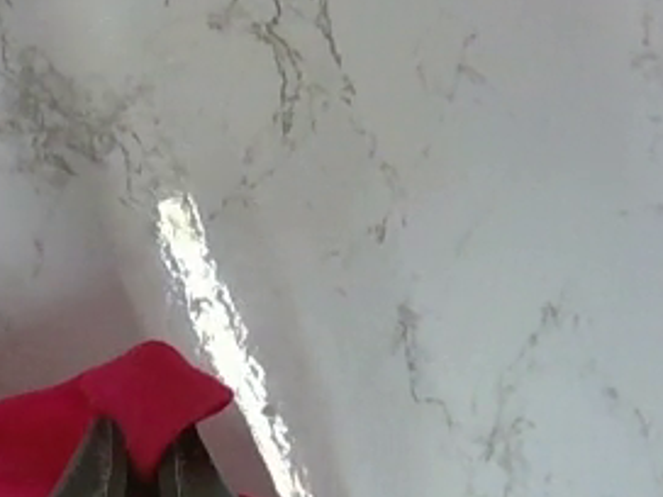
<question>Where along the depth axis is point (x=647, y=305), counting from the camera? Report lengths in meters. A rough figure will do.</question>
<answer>0.22 m</answer>
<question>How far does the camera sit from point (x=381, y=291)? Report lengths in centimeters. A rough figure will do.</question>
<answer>20 cm</answer>
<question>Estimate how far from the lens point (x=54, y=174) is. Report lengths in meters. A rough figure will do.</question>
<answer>0.18 m</answer>
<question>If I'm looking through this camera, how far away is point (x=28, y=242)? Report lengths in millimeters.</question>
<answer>176 mm</answer>
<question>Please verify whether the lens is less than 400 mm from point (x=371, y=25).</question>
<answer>Yes</answer>
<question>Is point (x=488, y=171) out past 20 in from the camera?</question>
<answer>No</answer>
